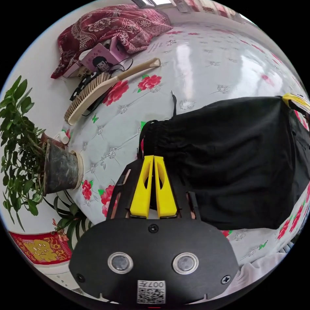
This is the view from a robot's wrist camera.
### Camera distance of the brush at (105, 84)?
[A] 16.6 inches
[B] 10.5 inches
B

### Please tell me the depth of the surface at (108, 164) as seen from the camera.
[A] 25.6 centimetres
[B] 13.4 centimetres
A

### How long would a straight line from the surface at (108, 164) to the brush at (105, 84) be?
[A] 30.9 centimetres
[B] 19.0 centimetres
A

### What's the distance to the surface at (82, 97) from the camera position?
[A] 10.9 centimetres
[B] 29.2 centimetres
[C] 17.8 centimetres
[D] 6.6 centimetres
B

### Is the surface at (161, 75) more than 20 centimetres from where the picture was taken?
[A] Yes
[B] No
A

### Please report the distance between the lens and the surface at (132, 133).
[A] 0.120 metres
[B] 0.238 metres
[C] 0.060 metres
B

